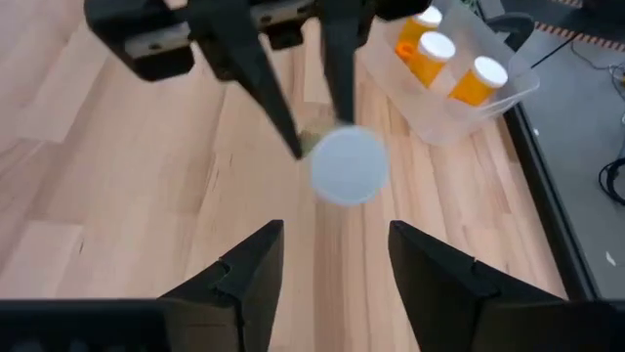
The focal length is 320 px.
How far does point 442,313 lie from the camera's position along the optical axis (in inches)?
2.86

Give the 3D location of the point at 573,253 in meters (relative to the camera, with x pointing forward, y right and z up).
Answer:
(0.340, 0.284, -0.083)

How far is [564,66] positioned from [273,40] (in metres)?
2.795

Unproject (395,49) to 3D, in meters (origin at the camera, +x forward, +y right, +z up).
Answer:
(0.451, 0.119, 0.182)

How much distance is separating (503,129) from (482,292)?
18.03 inches

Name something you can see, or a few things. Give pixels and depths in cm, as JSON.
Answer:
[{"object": "white cap", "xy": [349, 163], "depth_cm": 10.7}]

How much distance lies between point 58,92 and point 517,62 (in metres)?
0.521

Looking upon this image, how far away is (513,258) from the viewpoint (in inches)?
13.46

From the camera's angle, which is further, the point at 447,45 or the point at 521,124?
the point at 521,124

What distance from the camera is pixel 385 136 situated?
1.280ft

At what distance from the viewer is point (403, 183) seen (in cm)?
36.1

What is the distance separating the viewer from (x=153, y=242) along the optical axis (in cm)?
27.4

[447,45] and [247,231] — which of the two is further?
[447,45]

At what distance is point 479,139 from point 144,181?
407 mm

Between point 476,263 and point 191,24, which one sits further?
point 191,24

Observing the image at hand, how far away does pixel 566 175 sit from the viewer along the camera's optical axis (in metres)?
1.606

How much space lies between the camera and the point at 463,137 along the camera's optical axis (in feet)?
1.349

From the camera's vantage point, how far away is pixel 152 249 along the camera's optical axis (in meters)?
0.271
